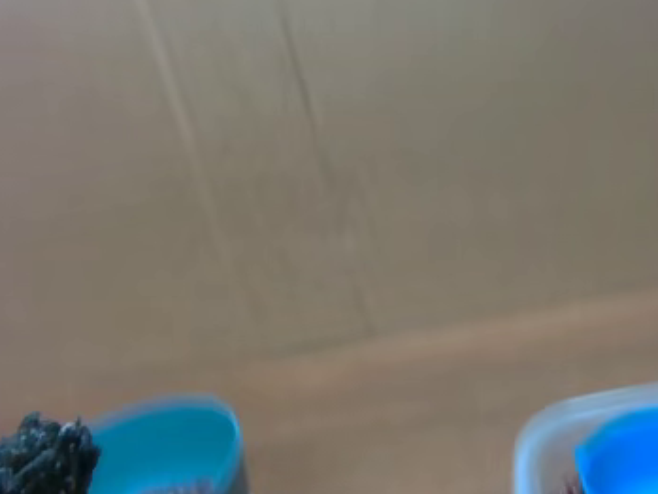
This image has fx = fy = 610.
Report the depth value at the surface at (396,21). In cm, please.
55

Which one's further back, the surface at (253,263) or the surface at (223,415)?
surface at (253,263)

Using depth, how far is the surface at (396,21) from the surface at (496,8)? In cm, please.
9

